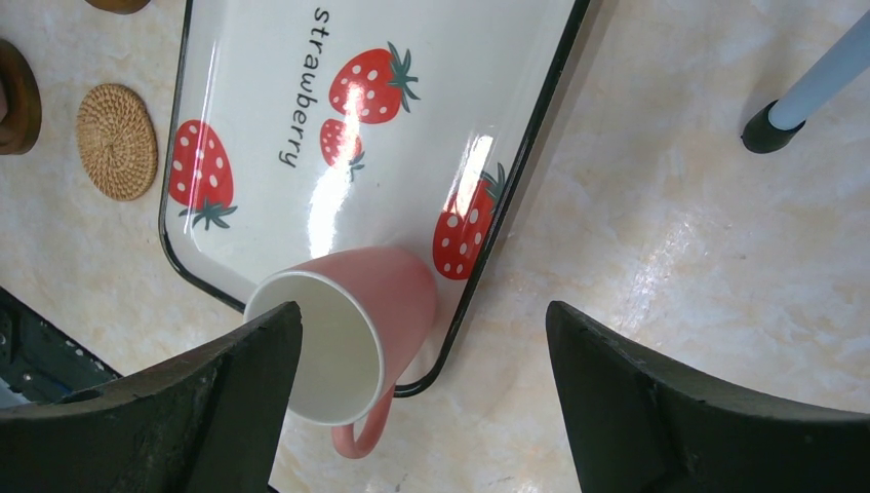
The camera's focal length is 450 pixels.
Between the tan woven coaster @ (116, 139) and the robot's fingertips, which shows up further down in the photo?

In the photo, the robot's fingertips appear further down.

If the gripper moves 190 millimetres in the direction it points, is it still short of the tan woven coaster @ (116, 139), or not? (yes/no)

Yes

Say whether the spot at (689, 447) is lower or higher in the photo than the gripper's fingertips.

The spot at (689, 447) is lower in the photo.

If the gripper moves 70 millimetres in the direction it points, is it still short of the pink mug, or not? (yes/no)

No

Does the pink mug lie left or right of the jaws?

I'm going with left.

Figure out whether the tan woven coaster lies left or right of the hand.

Easy: left.

